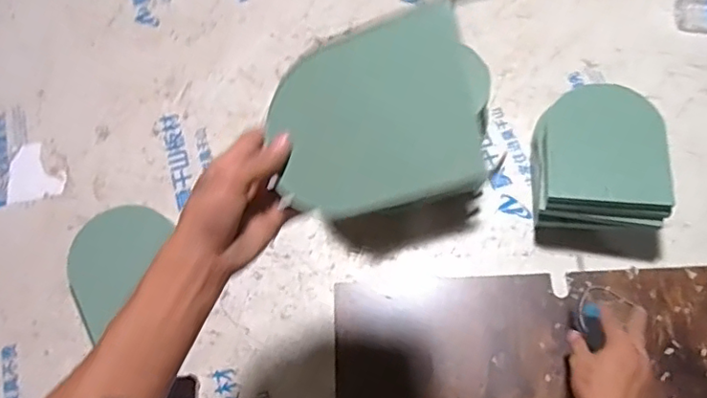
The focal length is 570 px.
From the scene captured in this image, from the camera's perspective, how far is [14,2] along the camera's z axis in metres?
0.978

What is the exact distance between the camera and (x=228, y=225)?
1.460 ft

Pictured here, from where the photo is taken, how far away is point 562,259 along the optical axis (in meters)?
0.728

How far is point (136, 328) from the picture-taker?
415mm

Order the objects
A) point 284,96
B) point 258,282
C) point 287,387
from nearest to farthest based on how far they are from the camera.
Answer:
point 284,96 < point 287,387 < point 258,282

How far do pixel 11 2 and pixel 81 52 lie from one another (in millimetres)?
169

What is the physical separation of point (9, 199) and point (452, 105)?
2.170ft

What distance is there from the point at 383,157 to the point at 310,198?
7.7 cm

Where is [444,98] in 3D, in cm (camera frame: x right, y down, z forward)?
(8.2, -8.9, 51.8)

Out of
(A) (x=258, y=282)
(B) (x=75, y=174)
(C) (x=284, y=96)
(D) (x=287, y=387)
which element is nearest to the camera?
(C) (x=284, y=96)

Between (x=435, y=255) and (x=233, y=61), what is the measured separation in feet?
1.467

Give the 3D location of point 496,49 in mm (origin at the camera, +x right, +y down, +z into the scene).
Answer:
(221, -229, 901)

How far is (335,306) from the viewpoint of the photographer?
0.724m

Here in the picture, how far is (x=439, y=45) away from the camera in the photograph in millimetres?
501

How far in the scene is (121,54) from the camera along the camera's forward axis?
931 millimetres

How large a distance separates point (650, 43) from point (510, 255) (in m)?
0.419

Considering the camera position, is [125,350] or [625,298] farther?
[625,298]

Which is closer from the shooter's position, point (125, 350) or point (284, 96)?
point (125, 350)

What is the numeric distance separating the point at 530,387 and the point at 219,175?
0.451m

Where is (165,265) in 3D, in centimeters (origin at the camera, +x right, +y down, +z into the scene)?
(-14.1, 5.1, 42.9)

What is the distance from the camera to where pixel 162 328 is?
1.383 feet

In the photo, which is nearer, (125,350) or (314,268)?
(125,350)

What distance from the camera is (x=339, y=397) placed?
2.181ft
